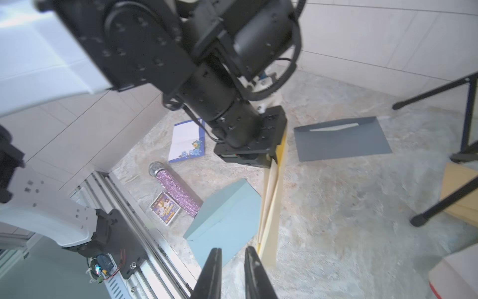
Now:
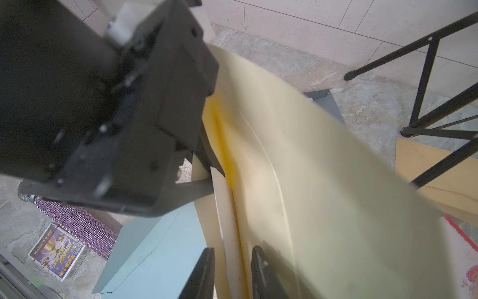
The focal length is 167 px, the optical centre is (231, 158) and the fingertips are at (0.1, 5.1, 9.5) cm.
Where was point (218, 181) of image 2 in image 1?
[273, 167]
